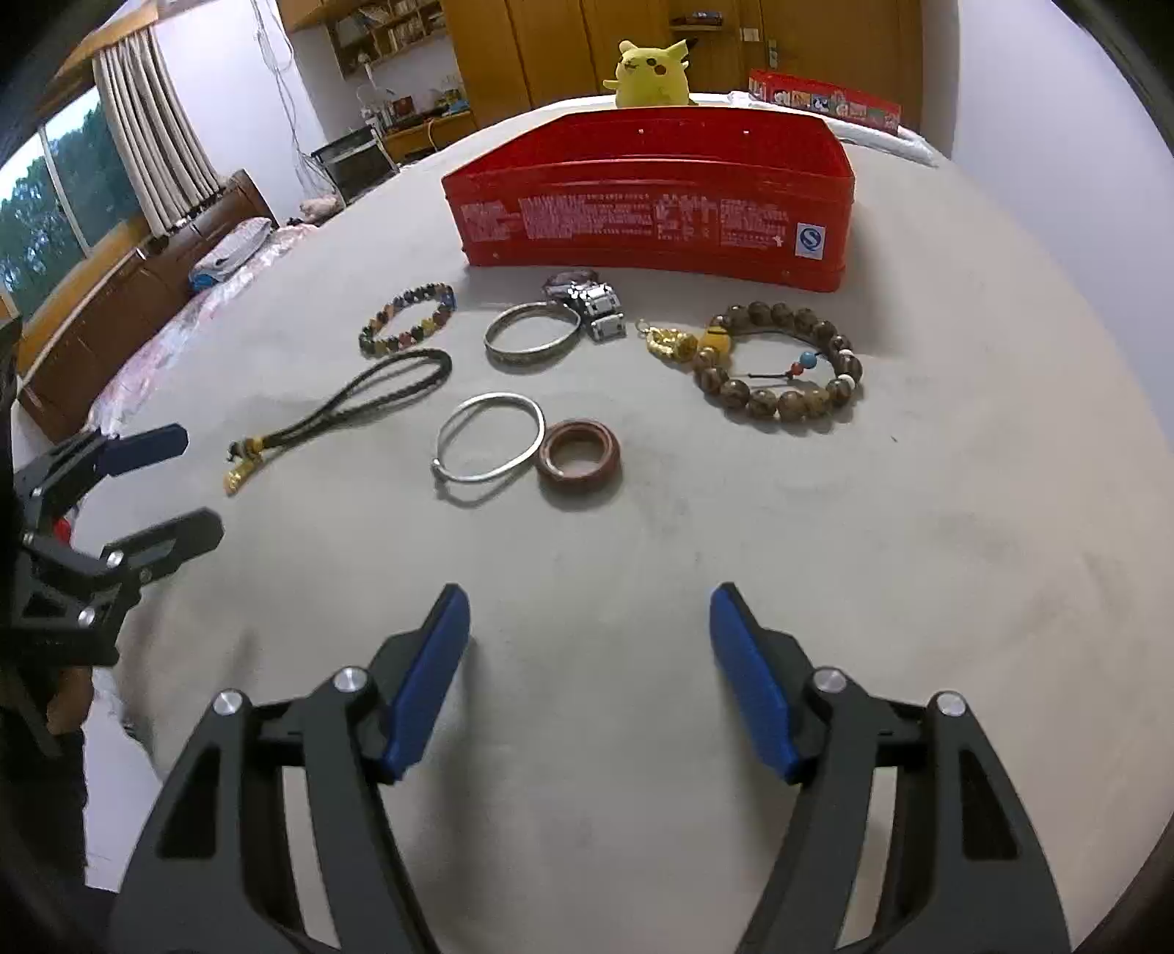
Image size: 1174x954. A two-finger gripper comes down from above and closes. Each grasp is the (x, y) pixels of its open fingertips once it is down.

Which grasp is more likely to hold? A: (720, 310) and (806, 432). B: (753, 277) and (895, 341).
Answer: A

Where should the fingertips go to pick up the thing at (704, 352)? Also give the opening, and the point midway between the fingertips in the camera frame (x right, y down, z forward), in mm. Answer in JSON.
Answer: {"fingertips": [[716, 308], [831, 432]], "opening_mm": 90, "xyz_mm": [76, -52, 176]}

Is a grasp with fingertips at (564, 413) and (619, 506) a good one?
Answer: Yes

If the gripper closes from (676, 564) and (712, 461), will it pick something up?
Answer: No

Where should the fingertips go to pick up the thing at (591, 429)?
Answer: [[508, 481], [649, 442]]

